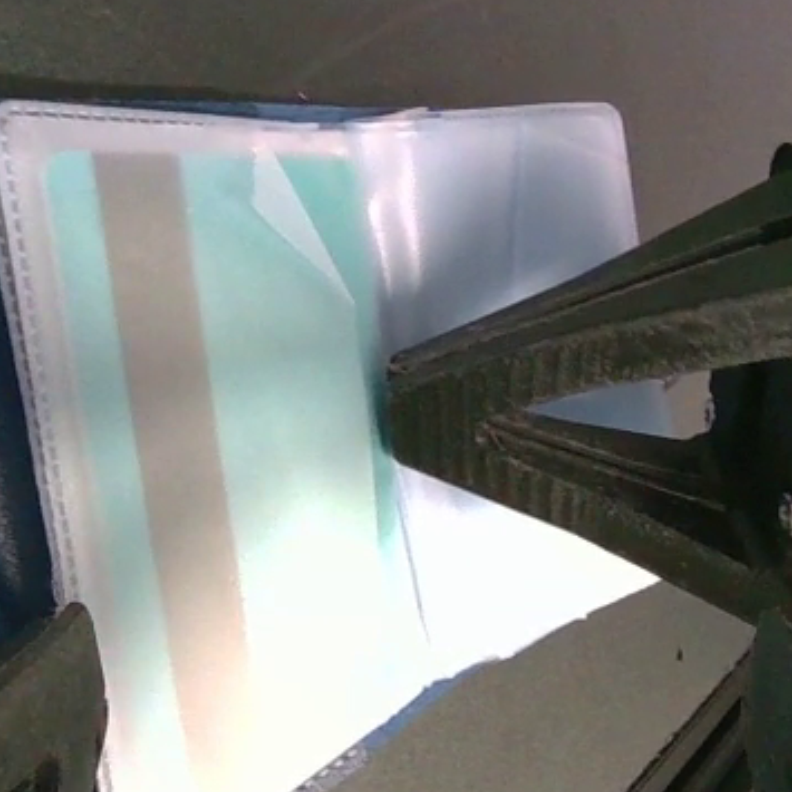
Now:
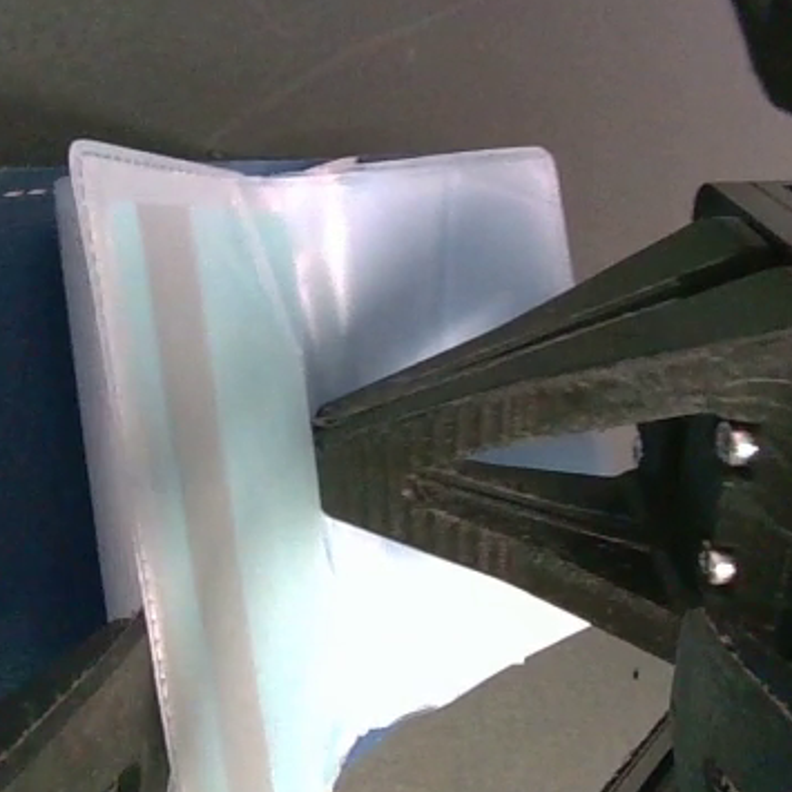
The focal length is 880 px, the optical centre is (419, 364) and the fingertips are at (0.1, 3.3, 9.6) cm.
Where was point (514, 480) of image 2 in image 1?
[584, 435]
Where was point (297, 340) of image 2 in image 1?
[356, 289]
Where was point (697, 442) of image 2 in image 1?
[776, 395]
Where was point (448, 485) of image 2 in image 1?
[520, 436]
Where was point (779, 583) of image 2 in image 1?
out of view
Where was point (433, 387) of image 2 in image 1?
[510, 332]
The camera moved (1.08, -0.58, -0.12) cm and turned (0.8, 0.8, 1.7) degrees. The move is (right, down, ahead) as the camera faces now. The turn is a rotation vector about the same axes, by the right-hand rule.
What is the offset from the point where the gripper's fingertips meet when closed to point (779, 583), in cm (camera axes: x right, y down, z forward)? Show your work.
Same point in image 1: out of view, so can't triangulate
Depth ≈ 11.9 cm
Right of the camera = (x − centre x) × depth / focal length = (779 − 419) × 11.9 / 880 = 4.9 cm
Down from the camera = (y − centre y) × depth / focal length = (583 − 364) × 11.9 / 880 = 3.0 cm
Offset = (right, down, depth) − fingertips = (4.9, 3.0, 11.9) − (0.1, 3.3, 9.6) = (4.8, -0.3, 2.3) cm
Would closing now pinch that exact spot? no
